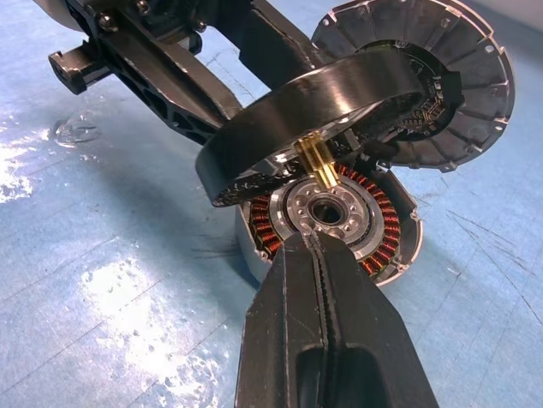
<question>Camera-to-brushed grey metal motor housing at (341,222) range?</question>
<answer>Along the camera's viewing axis, the brushed grey metal motor housing at (341,222) is 16.9 centimeters out.</answer>
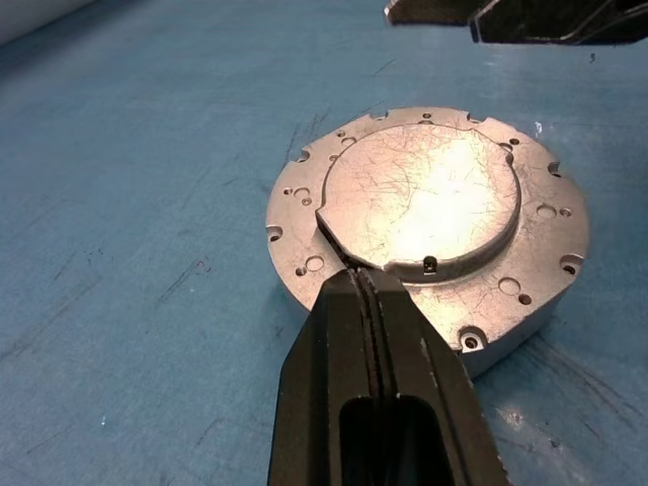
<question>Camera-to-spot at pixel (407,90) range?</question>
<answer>Along the camera's viewing axis, the spot at pixel (407,90) is 23.5 centimeters out.</answer>
